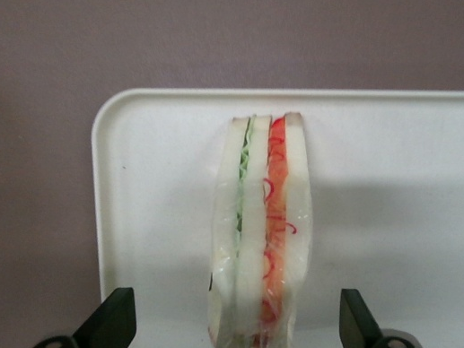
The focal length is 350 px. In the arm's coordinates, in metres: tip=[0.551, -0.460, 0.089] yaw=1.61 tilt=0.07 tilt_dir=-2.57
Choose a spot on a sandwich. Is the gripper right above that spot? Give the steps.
Sandwich: at (259, 241)
Where the gripper would land: (240, 293)
Gap right in the image ≈ 0.009 m
Gap up in the image ≈ 0.024 m
Image right, in the arm's axes = (cos(yaw), sin(yaw)) = (cos(1.61), sin(1.61)) = (-0.039, 0.999)
Image up, in the arm's axes = (-sin(yaw), cos(yaw)) = (-0.999, -0.039)
Move = gap right · image right + gap up · image up = 0.009 · (-0.039, 0.999) + 0.024 · (-0.999, -0.039) = (-0.024, 0.008) m
New position = tip + move = (0.551, -0.460) + (-0.024, 0.008) = (0.527, -0.452) m
Length of the move = √((-0.024)² + 0.008²) = 0.025 m
Lined up (within 0.02 m)? 0.025 ≥ 0.02, so no
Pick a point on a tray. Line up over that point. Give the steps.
Tray: at (425, 187)
Where the gripper would land: (240, 293)
Gap right in the image ≈ 0.120 m
Gap up in the image ≈ 0.039 m
Image right, in the arm's axes = (cos(yaw), sin(yaw)) = (cos(1.61), sin(1.61)) = (-0.039, 0.999)
Image up, in the arm's axes = (-sin(yaw), cos(yaw)) = (-0.999, -0.039)
Move = gap right · image right + gap up · image up = 0.120 · (-0.039, 0.999) + 0.039 · (-0.999, -0.039) = (-0.044, 0.118) m
New position = tip + move = (0.551, -0.460) + (-0.044, 0.118) = (0.507, -0.342) m
Length of the move = √((-0.044)² + 0.118²) = 0.126 m
Lined up already (within 0.02 m)? 0.126 ≥ 0.02, so no
